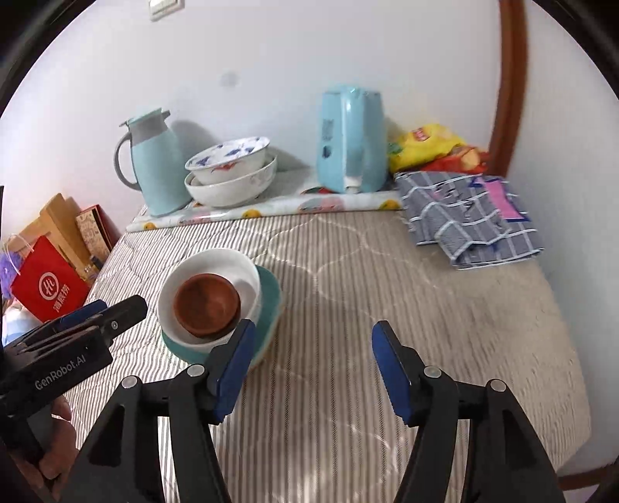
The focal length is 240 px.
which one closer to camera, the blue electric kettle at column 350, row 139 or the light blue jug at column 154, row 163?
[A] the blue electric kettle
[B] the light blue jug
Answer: [A]
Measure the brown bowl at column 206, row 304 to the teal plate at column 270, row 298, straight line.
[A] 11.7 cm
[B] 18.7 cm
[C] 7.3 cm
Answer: [C]
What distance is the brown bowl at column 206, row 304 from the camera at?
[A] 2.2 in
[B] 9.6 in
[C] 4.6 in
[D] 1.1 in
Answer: [B]
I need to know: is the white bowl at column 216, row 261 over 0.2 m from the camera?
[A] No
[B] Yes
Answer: [B]
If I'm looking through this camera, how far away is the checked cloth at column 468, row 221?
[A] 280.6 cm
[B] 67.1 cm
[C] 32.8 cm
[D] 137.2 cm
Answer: [C]
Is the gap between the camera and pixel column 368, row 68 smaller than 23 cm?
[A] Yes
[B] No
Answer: [B]
